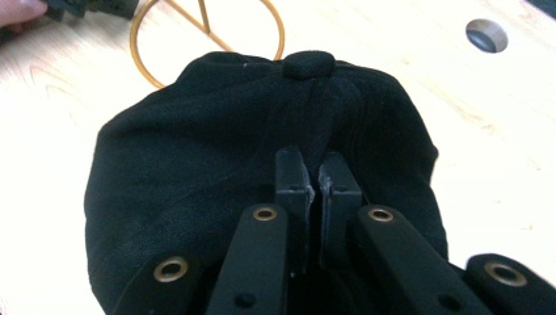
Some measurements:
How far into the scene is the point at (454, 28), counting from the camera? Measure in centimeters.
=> That's 33.4 cm.
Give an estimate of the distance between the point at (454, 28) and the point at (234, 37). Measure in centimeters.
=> approx 25.8 cm
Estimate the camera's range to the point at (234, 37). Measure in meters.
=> The camera is 0.308 m from the point at (234, 37).
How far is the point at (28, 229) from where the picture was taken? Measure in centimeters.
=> That's 23.1 cm.
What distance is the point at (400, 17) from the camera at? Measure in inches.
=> Somewhere near 13.1 in.
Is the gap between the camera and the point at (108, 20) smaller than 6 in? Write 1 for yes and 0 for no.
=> 0
